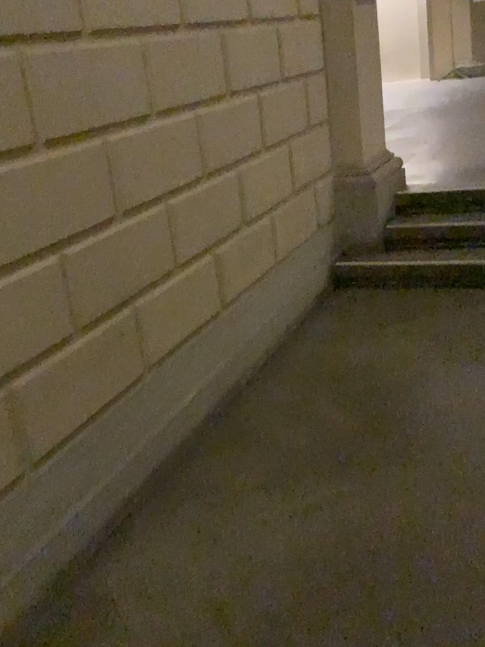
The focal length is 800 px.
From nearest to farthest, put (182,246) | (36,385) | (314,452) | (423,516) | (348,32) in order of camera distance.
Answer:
(36,385) < (423,516) < (314,452) < (182,246) < (348,32)

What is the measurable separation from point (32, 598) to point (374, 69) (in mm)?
3675

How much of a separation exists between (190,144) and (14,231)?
1.11m

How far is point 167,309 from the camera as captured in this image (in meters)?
2.90

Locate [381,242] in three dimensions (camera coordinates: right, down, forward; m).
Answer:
(0.83, -0.48, 4.73)

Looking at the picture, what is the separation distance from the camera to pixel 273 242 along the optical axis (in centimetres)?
384

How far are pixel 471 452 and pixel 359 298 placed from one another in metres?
1.73

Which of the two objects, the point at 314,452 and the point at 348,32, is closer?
the point at 314,452

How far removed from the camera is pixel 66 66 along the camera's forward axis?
228cm

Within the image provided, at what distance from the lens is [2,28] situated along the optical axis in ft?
6.62

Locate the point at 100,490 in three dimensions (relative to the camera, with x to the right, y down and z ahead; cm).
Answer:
(-43, 50, 242)

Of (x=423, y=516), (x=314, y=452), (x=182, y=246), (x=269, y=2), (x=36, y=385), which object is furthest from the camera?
(x=269, y=2)

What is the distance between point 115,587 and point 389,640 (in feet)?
2.48

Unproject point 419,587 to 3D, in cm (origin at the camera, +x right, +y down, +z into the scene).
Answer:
(45, 68, 208)

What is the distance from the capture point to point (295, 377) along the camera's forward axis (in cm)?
344

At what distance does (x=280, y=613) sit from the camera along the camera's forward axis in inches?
80.6

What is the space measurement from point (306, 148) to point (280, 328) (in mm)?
1062

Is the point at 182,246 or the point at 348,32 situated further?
the point at 348,32

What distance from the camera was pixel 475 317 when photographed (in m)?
3.83

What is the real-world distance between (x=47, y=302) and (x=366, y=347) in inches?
71.7

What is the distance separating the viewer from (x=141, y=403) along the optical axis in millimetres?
2705

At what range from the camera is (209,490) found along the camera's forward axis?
8.71 feet
